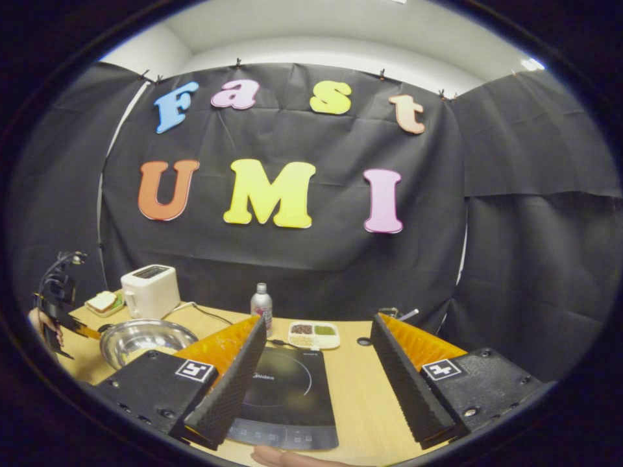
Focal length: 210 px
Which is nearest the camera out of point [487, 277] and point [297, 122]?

Point [487, 277] is nearer the lens.

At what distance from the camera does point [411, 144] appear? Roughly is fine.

Depth: 86 cm.

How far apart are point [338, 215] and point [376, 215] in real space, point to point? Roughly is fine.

Estimated: 16 cm.

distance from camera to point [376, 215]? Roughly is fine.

I'd say 84 cm.

